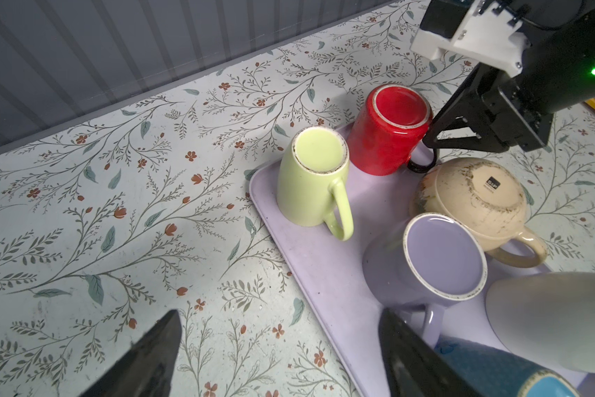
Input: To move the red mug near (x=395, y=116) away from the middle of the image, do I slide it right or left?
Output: Right
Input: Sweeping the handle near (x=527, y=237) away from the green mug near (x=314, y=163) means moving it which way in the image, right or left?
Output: Right
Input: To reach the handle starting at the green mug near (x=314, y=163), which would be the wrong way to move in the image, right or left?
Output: Left
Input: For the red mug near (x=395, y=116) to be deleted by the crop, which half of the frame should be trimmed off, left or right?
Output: Right
